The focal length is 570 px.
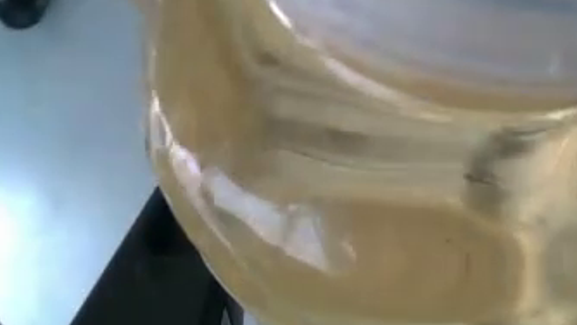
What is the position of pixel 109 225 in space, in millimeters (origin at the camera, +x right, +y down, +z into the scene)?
(-471, 164, 1597)

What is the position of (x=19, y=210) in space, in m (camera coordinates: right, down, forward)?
(-0.798, 0.137, 1.814)

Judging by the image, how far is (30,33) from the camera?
1.958m

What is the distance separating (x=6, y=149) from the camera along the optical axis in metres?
1.911

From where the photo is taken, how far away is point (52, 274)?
5.541 ft

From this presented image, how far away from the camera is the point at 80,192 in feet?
5.513

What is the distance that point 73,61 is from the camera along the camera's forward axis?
1.798 metres

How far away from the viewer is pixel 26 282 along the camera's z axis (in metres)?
1.745

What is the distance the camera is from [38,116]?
1847 millimetres

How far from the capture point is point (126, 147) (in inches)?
63.16

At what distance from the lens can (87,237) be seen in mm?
1640
